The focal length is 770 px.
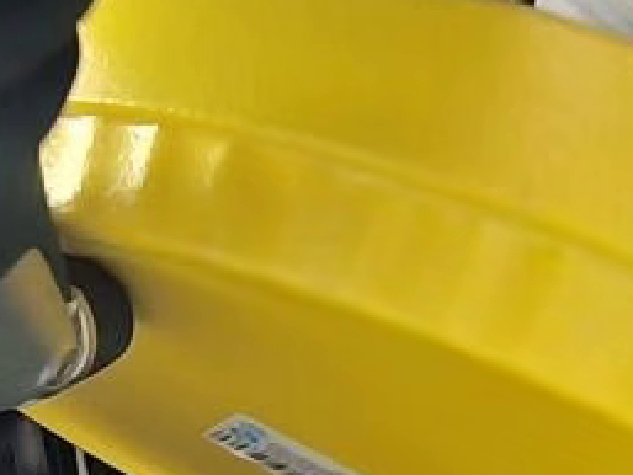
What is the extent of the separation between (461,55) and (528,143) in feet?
0.045

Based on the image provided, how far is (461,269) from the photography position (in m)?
0.092

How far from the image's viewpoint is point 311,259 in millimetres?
96

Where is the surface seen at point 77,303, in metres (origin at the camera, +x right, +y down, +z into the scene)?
(-0.033, 0.009, 0.108)

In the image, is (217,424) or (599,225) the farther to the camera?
(217,424)

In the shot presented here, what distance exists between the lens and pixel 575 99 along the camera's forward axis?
3.60 inches

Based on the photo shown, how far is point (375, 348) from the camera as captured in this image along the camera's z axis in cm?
10.3

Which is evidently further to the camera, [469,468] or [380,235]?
[469,468]

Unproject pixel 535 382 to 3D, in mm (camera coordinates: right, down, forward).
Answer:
(25, 16, 91)

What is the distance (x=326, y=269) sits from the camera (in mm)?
95

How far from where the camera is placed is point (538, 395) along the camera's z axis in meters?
0.094

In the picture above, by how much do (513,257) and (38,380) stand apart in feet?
0.202

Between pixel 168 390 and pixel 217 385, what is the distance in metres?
0.019

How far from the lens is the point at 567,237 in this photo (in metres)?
0.089

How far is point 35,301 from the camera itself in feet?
0.290

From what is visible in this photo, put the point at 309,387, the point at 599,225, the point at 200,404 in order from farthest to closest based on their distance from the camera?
the point at 200,404 → the point at 309,387 → the point at 599,225

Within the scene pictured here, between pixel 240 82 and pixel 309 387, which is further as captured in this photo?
pixel 309 387

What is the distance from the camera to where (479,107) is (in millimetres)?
91

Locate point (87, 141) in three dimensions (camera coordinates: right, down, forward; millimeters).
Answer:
(-31, -13, 102)

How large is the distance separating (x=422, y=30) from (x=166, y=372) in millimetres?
87

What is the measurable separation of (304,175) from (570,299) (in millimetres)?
34

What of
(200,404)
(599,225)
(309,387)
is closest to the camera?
(599,225)

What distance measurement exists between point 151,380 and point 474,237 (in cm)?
8.9
